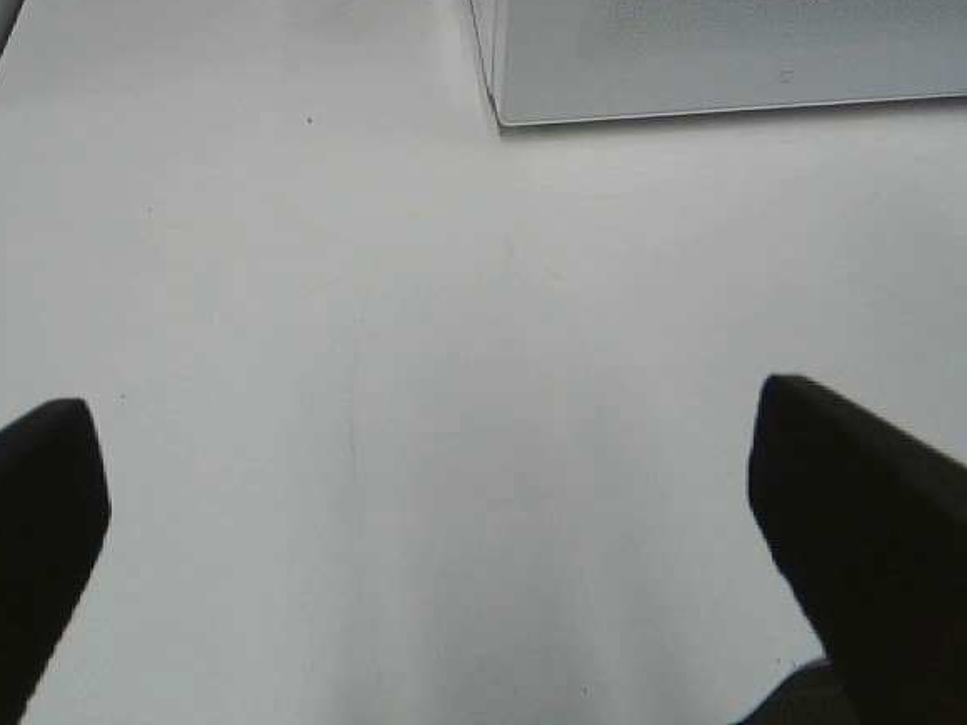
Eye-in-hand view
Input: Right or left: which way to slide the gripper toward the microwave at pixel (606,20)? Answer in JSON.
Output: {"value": "right"}
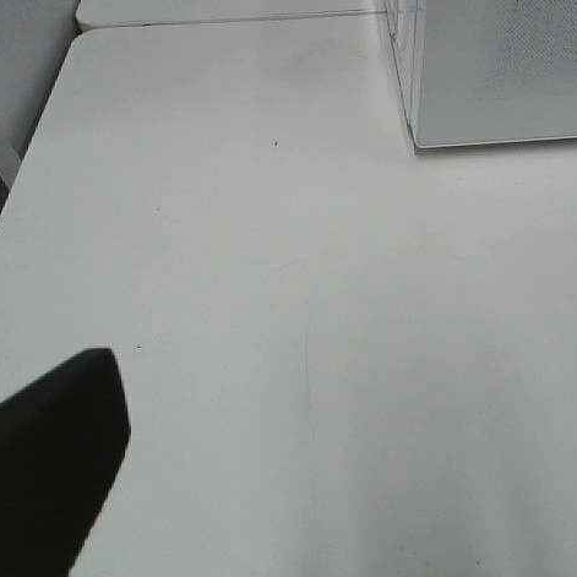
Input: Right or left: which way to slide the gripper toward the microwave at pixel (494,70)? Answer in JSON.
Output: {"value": "right"}
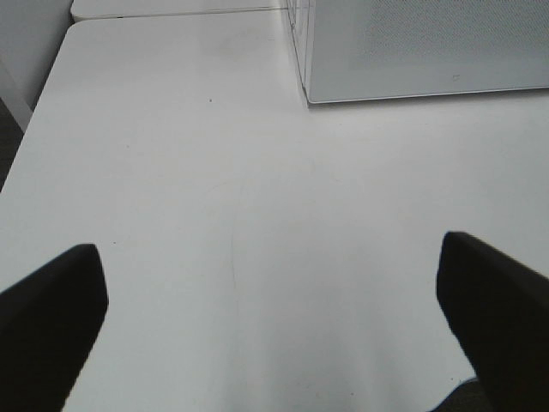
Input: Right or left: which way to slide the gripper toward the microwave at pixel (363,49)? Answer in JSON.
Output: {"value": "right"}
